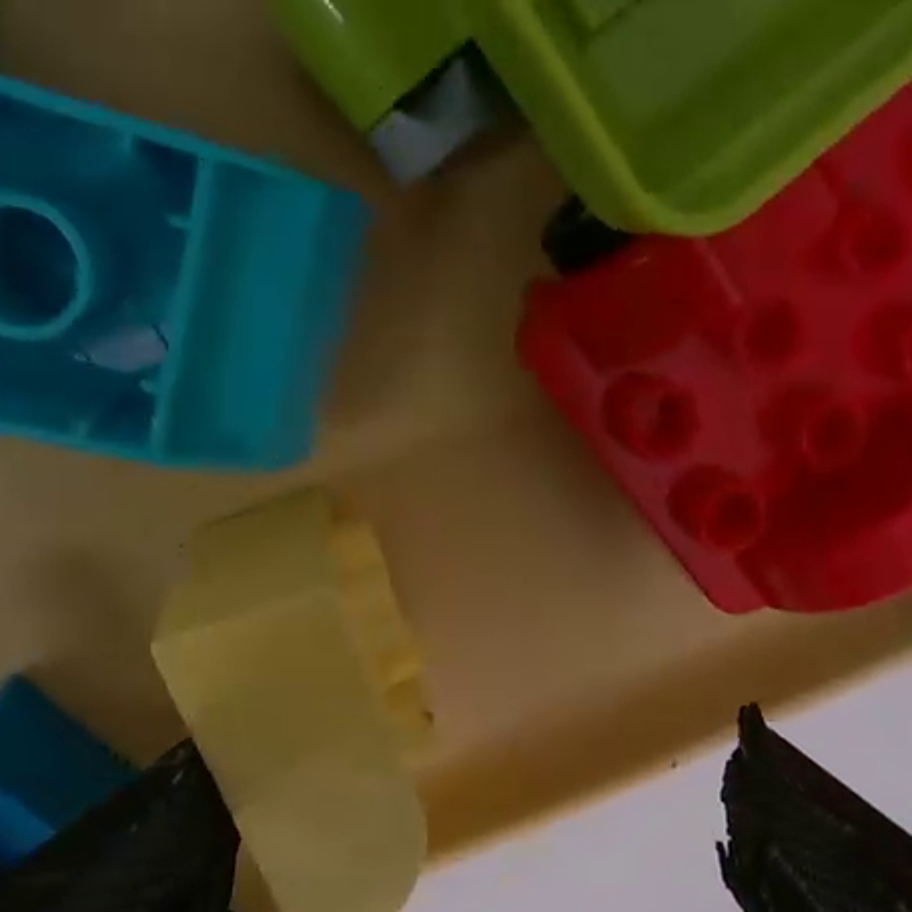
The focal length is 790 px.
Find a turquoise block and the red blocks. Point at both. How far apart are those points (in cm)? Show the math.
Turquoise block: pixel (249, 301), depth: about 8.1 cm
Red blocks: pixel (676, 381), depth: about 8.9 cm
Gap in the image plane: about 4.7 cm
Depth gap = 8.9 - 8.1 = 0.8 cm
Straight-line distance = sqrt(gap in the image plane^2 + depth gap^2) = sqrt(4.7^2 + 0.8^2) = 4.8 cm
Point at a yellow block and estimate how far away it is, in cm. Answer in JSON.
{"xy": [287, 690], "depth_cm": 8.2}
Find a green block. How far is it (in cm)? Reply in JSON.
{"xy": [720, 113], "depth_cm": 7.0}
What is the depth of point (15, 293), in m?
0.079
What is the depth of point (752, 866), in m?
0.086
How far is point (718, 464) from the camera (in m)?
0.094
